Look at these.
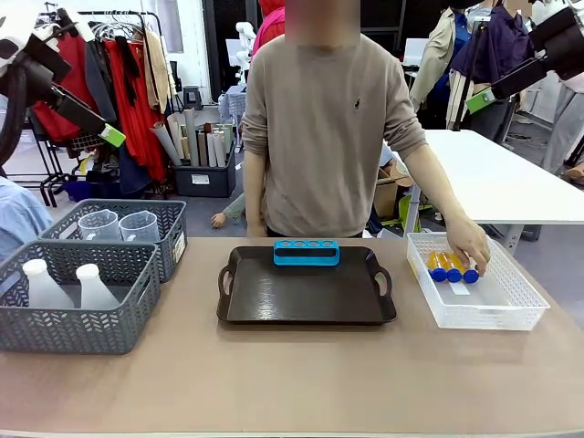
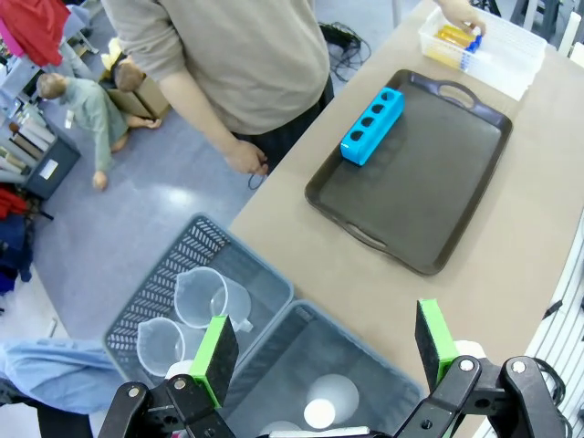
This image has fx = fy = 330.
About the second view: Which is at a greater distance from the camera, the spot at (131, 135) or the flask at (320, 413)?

spot at (131, 135)

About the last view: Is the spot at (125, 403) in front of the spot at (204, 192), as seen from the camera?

Yes.

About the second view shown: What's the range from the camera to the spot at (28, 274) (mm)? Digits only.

2022

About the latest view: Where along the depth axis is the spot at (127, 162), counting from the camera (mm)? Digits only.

2130

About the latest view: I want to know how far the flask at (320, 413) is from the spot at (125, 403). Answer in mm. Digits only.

348

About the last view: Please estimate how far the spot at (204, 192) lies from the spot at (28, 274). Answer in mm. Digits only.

1719

